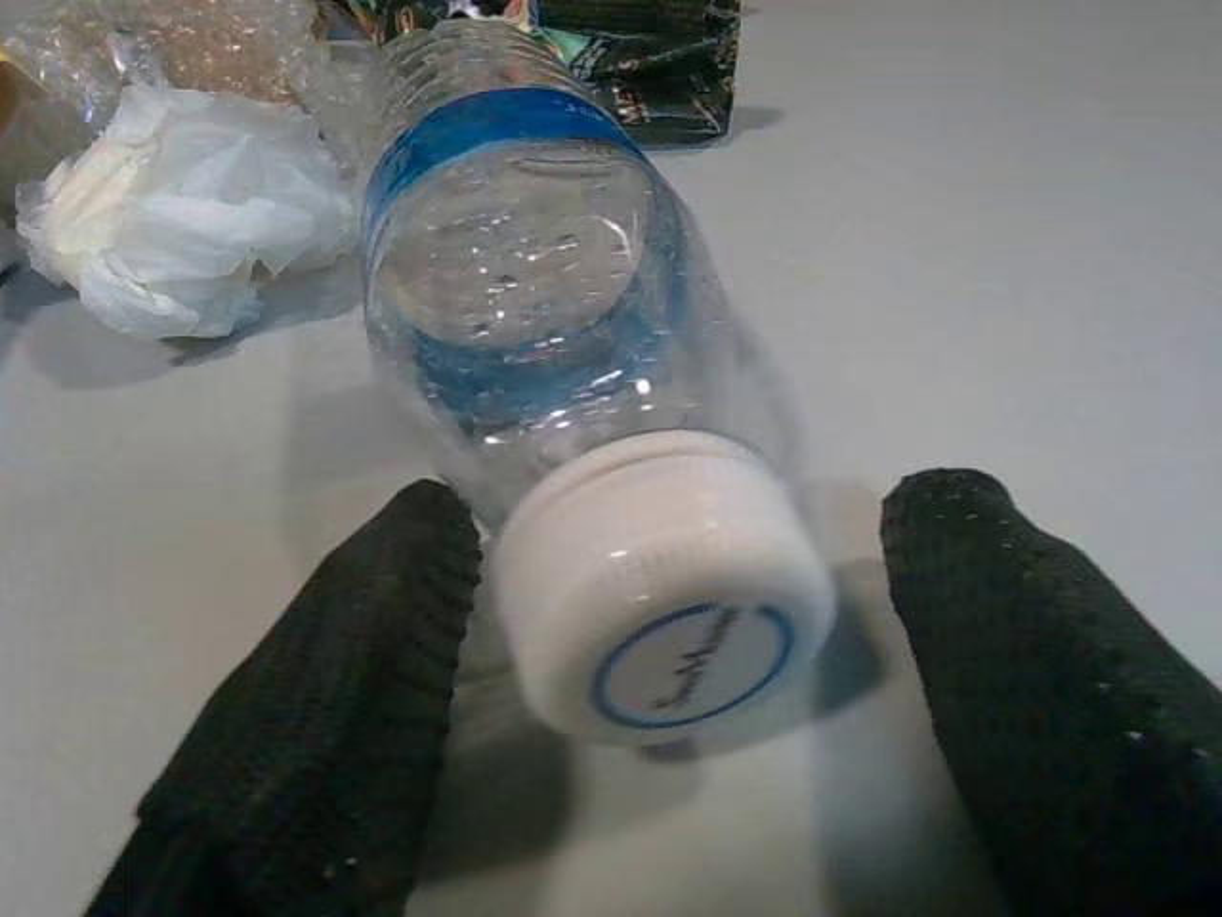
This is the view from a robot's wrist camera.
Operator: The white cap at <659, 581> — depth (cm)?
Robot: 6.7
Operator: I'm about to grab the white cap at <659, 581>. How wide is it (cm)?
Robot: 3.1
